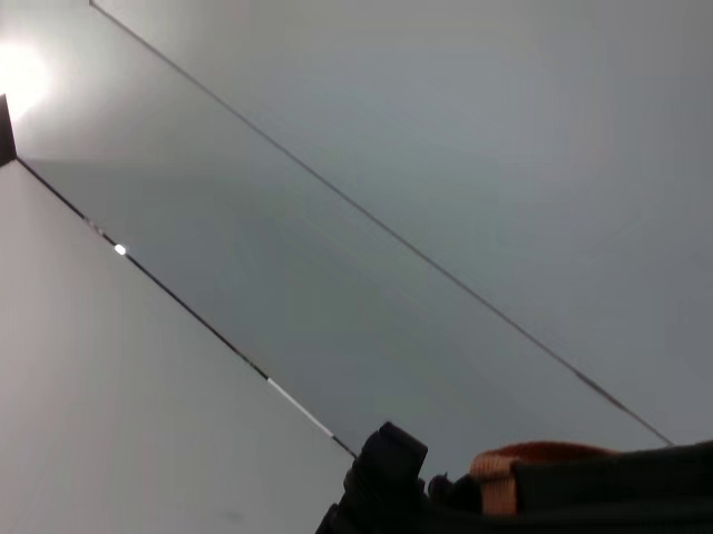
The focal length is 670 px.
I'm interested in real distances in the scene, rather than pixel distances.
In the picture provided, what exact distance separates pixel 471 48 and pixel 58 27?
58.0 centimetres

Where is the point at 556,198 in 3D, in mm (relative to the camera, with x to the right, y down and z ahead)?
(150, -55, 529)

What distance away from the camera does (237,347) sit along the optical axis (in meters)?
1.01

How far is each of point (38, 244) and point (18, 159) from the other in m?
0.19

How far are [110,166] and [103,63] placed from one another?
0.17 m

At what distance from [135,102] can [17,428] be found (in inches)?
17.80

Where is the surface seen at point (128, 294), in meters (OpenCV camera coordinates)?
(-0.361, 0.040, 1.042)

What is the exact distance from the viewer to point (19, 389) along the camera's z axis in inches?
36.26

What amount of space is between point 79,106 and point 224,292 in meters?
0.31

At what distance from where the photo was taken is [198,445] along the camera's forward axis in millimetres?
926

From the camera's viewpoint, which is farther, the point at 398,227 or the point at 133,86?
the point at 133,86

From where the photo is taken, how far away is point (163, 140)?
32.84 inches

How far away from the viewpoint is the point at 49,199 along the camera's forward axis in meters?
1.11

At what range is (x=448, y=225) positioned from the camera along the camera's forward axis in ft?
2.02

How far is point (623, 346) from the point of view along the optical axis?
0.57 metres

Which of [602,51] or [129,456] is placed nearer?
[602,51]

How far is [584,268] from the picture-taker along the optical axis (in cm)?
55.0

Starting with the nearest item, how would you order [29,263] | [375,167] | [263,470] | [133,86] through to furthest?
1. [375,167]
2. [133,86]
3. [263,470]
4. [29,263]

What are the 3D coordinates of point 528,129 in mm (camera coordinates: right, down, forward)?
(124, -105, 511)

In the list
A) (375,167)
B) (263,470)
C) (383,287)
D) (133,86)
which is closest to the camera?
(375,167)

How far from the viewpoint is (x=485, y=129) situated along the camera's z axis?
1.755 feet

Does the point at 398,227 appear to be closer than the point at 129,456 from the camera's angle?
Yes

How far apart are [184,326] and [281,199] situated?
368 millimetres
